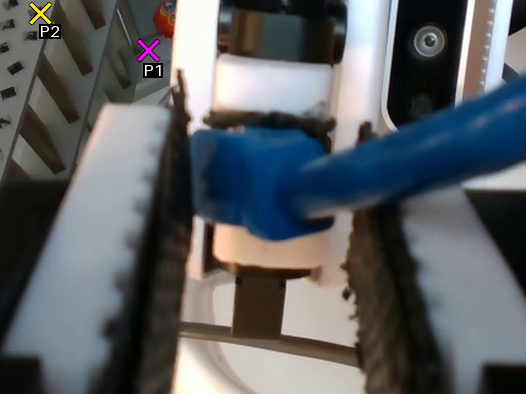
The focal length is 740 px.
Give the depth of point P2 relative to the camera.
11.0ft.
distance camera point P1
14.6ft.
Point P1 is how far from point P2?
3.8ft.
